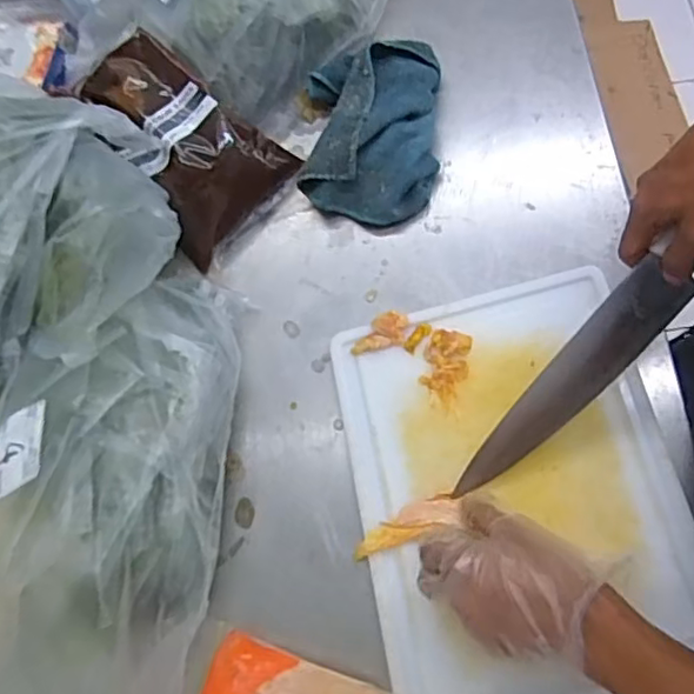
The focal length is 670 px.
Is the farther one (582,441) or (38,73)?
(38,73)

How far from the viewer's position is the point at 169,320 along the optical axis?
603 mm

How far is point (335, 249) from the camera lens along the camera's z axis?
636mm

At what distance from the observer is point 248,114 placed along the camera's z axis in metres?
0.663

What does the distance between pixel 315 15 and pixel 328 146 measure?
0.483 feet

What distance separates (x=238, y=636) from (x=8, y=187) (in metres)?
0.379

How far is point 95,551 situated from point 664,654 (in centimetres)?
36.7

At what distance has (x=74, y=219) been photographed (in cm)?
55.1

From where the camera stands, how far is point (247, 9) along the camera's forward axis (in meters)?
0.623

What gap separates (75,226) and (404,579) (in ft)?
1.197

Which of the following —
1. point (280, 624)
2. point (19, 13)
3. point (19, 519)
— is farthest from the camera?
point (19, 13)

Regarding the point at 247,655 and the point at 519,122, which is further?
the point at 519,122

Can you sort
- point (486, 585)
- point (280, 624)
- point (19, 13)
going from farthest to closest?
point (19, 13) → point (280, 624) → point (486, 585)

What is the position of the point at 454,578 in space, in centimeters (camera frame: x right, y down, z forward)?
(7.3, 14.5, 46.0)

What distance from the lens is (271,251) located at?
2.143 feet

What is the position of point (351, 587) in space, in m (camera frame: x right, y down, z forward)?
(0.009, 0.180, 0.566)

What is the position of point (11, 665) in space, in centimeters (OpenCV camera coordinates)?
(-19.7, 18.6, 49.5)

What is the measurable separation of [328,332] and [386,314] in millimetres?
58

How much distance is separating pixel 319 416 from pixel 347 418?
0.088 ft

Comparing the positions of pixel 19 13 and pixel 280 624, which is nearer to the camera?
pixel 280 624

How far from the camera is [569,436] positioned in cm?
54.1

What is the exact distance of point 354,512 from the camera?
0.585 meters

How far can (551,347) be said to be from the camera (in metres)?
0.558
